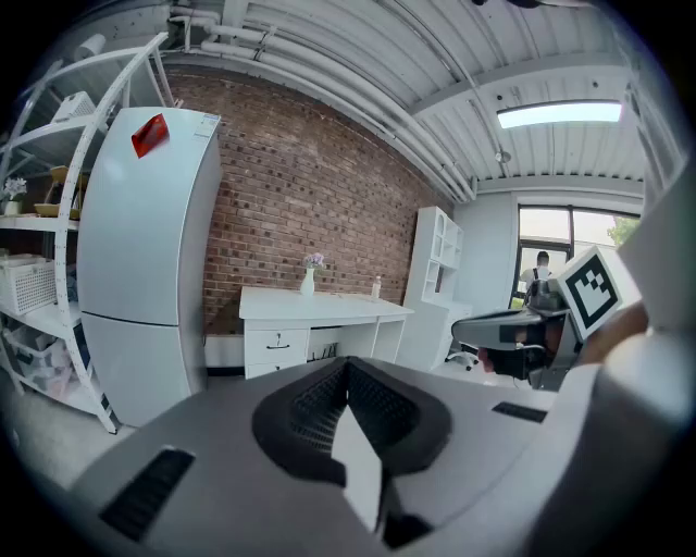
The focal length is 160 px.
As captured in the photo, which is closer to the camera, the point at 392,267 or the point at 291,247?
the point at 291,247

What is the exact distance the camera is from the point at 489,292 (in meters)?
2.119

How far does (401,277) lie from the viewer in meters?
2.054

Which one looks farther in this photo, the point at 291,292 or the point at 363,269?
the point at 363,269

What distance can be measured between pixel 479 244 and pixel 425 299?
5.146ft

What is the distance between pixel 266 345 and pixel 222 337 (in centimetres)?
60.7

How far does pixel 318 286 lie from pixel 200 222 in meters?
0.982

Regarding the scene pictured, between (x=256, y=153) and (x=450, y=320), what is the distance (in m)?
2.382

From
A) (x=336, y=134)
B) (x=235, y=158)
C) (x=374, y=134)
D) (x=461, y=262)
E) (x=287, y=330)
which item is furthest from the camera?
(x=461, y=262)

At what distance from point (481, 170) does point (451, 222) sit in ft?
4.133

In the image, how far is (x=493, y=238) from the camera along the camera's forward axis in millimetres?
2146

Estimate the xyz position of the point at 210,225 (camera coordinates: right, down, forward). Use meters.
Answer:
(-0.926, -0.355, 0.892)

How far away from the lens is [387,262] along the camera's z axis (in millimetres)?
1859

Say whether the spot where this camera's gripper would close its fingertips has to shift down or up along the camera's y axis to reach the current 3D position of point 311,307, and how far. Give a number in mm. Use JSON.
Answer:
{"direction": "down", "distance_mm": 111}

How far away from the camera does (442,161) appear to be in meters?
1.786

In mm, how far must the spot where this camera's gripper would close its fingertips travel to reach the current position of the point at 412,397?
57

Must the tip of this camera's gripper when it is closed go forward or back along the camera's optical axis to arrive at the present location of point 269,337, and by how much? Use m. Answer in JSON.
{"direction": "forward", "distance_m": 0.609}

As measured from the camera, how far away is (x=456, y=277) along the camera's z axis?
246.5cm

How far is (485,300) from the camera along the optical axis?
215.0 cm

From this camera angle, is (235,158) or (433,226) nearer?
(235,158)

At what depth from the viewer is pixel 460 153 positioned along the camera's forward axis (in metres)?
1.811

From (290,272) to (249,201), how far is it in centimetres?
61.5

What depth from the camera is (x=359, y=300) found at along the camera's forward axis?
4.401 feet

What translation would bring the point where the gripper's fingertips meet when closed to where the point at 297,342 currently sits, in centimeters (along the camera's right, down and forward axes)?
(-27.0, 27.9, 69.4)

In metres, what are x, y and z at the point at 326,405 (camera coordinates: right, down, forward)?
(-0.011, 0.068, 0.075)

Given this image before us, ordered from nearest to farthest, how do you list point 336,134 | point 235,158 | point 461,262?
point 235,158, point 336,134, point 461,262

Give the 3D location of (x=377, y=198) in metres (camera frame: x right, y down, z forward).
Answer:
(0.320, -0.853, 1.641)
